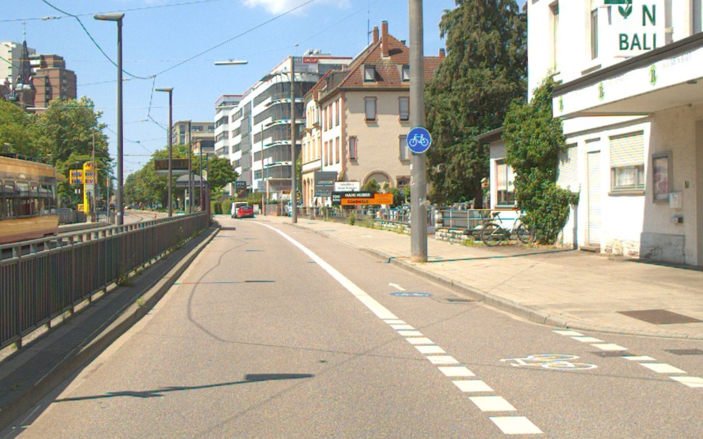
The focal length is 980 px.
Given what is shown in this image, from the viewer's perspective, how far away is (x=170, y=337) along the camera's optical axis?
10887 millimetres

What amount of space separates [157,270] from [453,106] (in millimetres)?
31901

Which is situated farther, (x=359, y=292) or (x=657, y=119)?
(x=657, y=119)

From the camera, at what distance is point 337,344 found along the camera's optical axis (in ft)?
34.5

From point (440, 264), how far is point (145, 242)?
281 inches

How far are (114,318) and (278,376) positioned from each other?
403 centimetres

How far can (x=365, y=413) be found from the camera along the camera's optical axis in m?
6.99

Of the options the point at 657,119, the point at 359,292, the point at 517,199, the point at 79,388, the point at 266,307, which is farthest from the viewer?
the point at 517,199

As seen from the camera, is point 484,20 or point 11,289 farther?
point 484,20

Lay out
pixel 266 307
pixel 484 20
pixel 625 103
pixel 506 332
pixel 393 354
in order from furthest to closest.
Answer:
pixel 484 20, pixel 625 103, pixel 266 307, pixel 506 332, pixel 393 354

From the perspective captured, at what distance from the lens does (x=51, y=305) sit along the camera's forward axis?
1044 centimetres

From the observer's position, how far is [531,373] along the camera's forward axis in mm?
8558

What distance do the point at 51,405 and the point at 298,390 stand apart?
6.27 feet

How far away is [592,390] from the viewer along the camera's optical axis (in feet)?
25.7

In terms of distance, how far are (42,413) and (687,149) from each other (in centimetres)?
1610

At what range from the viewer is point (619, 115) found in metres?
21.5

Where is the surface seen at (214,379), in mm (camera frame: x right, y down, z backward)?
(-1163, 1290, -8295)

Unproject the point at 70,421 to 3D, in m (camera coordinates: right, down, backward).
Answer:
(-1.96, 1.34, -6.78)

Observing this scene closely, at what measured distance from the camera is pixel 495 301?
15.5m

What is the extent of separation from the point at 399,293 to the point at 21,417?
11.1 metres

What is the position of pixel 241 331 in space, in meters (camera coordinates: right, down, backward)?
(-1.30, 1.26, -11.63)

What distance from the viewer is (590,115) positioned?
2142 cm

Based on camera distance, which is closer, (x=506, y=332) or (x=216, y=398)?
(x=216, y=398)
